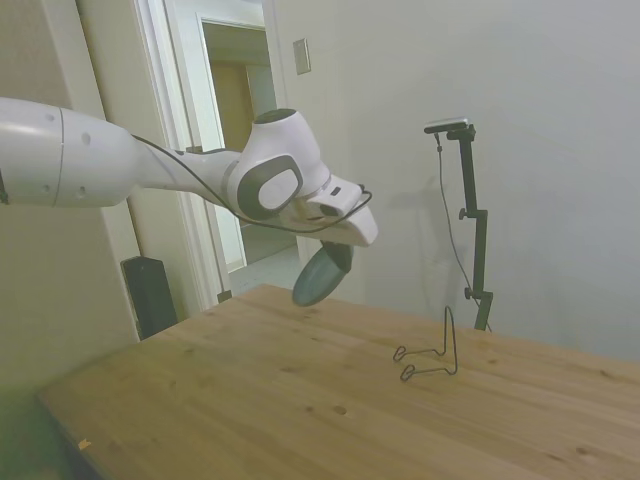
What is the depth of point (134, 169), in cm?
46.9
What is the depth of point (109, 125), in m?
0.443
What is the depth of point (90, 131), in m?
0.416
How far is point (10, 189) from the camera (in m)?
0.385
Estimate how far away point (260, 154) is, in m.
0.567
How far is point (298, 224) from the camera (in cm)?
74.7
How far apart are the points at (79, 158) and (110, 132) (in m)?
0.048
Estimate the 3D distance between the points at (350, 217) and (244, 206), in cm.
17.3
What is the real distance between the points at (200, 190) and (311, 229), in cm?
21.2
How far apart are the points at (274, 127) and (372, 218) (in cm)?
22.1
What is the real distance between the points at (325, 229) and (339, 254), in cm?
7.2
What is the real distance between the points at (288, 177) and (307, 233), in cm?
19.3
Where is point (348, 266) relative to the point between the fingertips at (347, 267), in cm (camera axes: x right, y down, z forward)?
0.1, -0.3, -1.6
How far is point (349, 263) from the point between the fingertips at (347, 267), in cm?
1.8
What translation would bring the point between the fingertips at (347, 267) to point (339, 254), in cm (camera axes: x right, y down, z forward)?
-1.8, -2.8, -4.1
